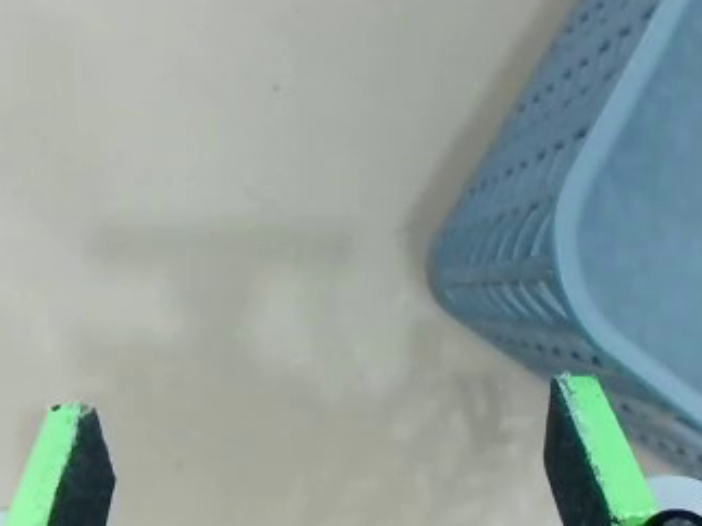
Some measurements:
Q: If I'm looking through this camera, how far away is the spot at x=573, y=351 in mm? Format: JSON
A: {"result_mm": 171}
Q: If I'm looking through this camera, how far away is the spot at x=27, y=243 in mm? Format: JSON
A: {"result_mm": 233}
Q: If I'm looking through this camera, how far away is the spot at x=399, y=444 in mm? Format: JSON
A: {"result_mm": 252}
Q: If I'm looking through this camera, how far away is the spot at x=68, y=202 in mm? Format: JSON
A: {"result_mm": 236}
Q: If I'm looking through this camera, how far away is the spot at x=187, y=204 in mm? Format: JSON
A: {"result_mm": 243}
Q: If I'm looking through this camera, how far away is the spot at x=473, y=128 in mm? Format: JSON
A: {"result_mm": 261}
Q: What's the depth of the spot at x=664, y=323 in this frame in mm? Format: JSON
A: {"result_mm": 266}
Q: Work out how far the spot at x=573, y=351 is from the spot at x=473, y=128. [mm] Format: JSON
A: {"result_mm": 111}
